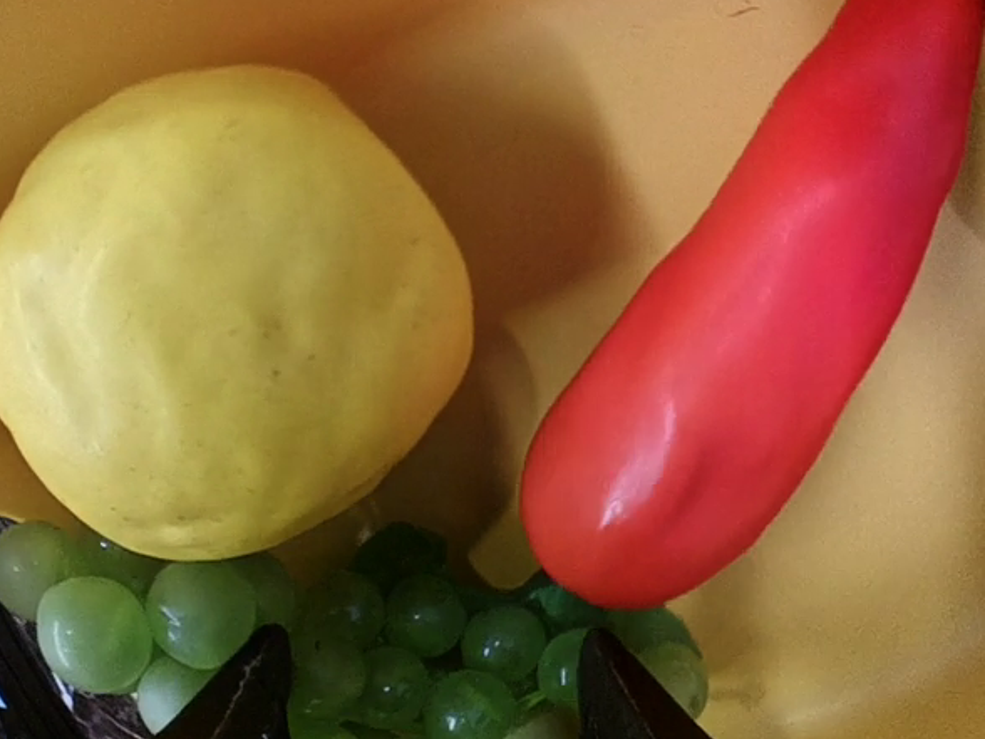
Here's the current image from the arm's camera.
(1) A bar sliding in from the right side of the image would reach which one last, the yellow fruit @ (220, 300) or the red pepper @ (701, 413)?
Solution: the yellow fruit
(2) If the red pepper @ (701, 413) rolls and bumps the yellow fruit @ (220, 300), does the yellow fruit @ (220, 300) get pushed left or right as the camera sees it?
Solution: left
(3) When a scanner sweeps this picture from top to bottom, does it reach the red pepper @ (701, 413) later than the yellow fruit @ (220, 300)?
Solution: yes
